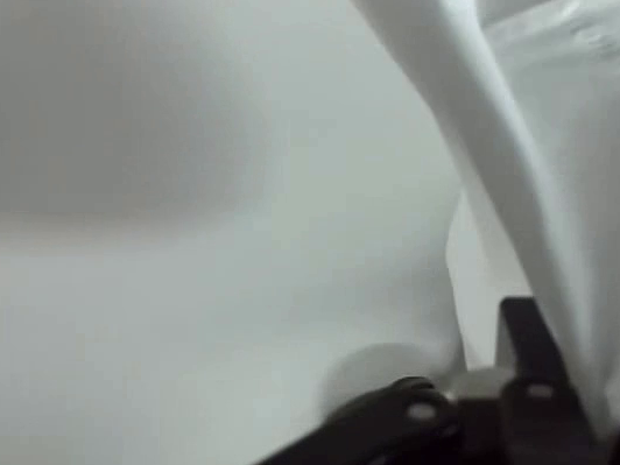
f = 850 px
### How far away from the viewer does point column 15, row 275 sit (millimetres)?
I'd say 427mm.

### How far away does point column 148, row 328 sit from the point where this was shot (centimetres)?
Point column 148, row 328 sits about 46.9cm away.

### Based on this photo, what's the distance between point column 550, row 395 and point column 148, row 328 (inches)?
Roughly 14.5in in a straight line.

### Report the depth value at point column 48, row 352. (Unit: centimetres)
46.2cm.

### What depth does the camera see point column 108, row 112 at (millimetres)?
Point column 108, row 112 sits about 387mm away.

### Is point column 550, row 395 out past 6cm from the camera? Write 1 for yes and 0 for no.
1

